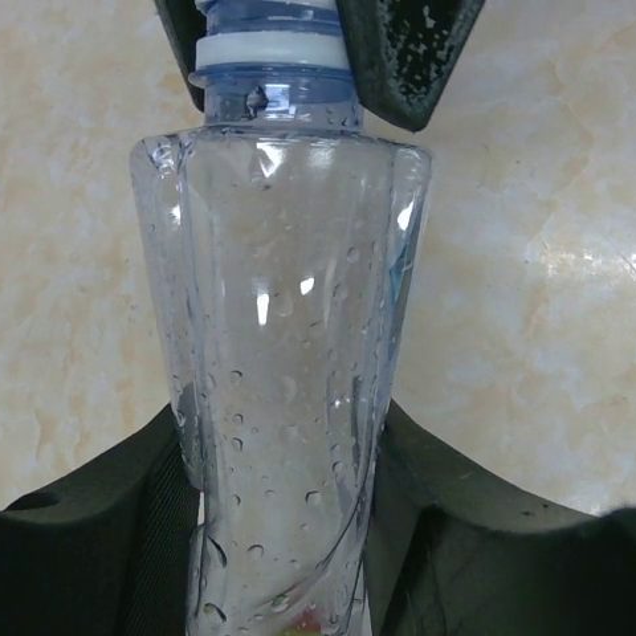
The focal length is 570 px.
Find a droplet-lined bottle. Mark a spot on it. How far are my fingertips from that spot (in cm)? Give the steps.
Where the fingertips would meet: at (282, 392), depth ≈ 14.9 cm
Droplet-lined bottle: at (282, 198), depth ≈ 8.2 cm
Ahead = object depth - fingertip depth = 8.2 - 14.9 = -6.7 cm
Right of the fingertips ≈ 0.0 cm
Down from the fingertips ≈ -3.6 cm
Straight-line distance = √(ahead² + right² + down²) = √((-6.7)² + 0.0² + (-3.6)²) = 7.6 cm
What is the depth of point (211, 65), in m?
0.09
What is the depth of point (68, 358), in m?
0.32
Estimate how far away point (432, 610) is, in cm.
7.0
